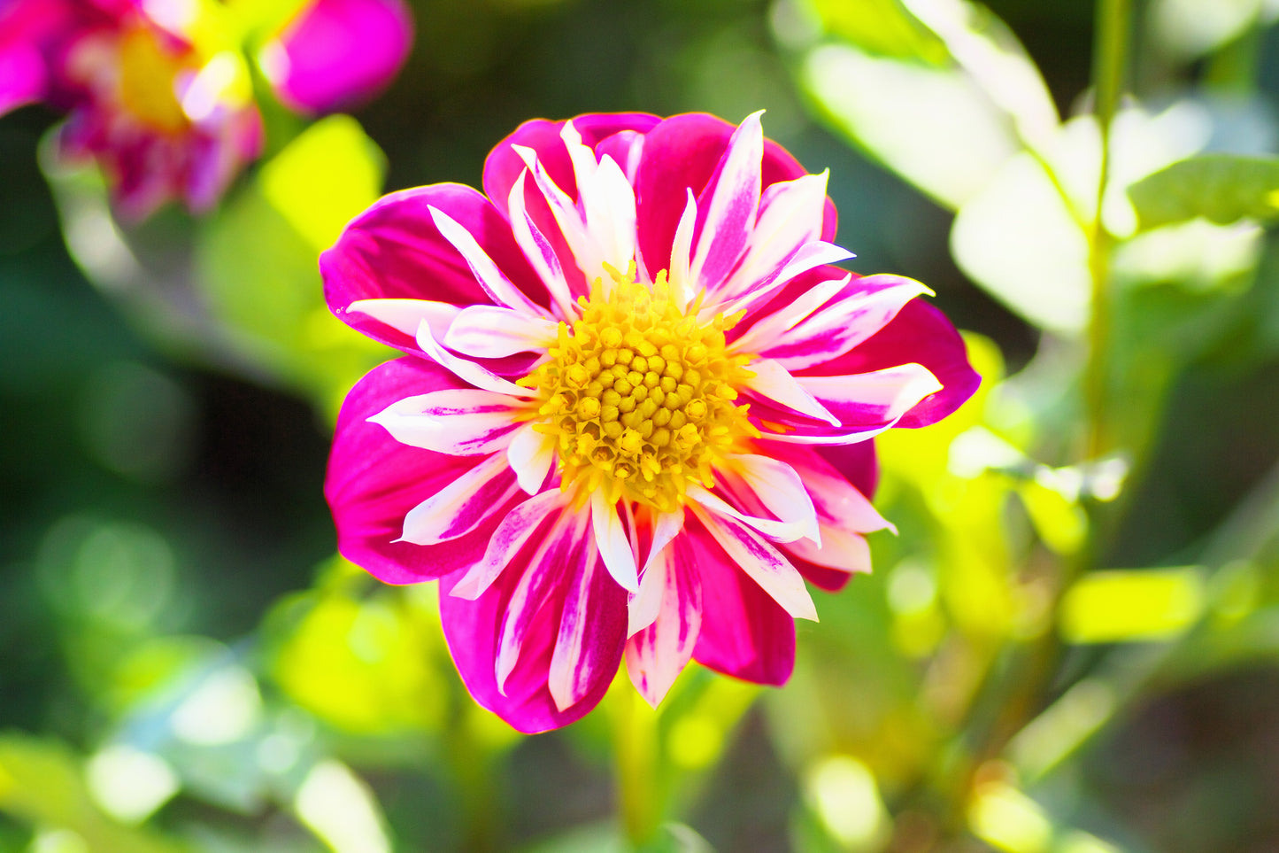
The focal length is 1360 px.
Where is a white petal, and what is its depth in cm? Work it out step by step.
Location: (730, 206)
Endpoints: (706, 290), (760, 111)
Span in the image = √((760 − 706)² + (290 − 111)²) = 187 px
True span ≈ 2.3 cm
Depth = focal length × true span ÷ span in the image = 1360 × 2.3 ÷ 187 = 16.7 cm
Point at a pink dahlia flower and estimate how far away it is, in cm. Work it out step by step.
Location: (621, 407)
Endpoints: (387, 580), (831, 232)
Span in the image = √((831 − 387)² + (580 − 232)²) = 564 px
True span ≈ 7.0 cm
Depth = focal length × true span ÷ span in the image = 1360 × 7.0 ÷ 564 = 16.9 cm
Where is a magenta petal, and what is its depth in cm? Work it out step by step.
Location: (394, 482)
Endpoints: (379, 367), (410, 582)
Span in the image = √((410 − 379)² + (582 − 367)²) = 217 px
True span ≈ 2.6 cm
Depth = focal length × true span ÷ span in the image = 1360 × 2.6 ÷ 217 = 16.3 cm
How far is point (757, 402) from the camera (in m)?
0.171
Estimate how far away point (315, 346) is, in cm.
23.6
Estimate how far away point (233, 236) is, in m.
0.247
